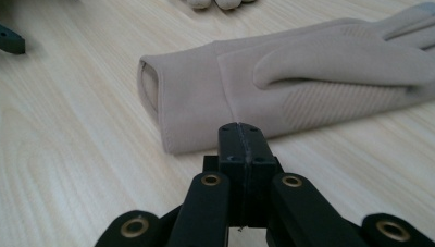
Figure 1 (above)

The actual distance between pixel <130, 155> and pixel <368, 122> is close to 6.0 inches.
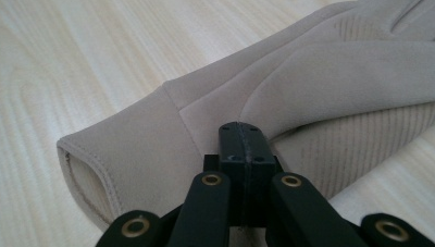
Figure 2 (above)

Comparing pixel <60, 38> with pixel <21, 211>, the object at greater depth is pixel <60, 38>.
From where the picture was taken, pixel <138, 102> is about 4.5 inches away.
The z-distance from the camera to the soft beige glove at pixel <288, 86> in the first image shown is 5.8 inches.
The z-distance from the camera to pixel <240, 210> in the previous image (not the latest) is 3.0 inches.
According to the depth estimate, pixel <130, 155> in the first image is 5.8 inches from the camera.
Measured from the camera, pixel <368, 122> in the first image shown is 5.9 inches away.
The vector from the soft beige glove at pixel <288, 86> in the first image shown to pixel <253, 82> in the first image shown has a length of 0.9 inches.
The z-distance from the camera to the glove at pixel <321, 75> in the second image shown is 5.1 inches.
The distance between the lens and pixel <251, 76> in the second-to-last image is 5.9 inches.
